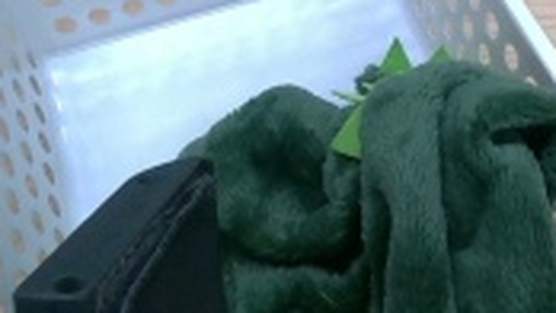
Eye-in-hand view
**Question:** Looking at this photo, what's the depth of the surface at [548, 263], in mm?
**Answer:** 140 mm or so.

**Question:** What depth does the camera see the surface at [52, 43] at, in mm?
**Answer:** Roughly 304 mm.

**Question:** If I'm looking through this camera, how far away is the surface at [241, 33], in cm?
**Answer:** That's 30.6 cm.

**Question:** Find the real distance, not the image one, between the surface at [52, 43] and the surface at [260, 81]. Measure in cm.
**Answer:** That's roughly 8.7 cm.

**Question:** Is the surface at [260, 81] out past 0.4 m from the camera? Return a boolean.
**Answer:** False

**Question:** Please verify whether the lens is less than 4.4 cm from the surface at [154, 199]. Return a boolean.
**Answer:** False

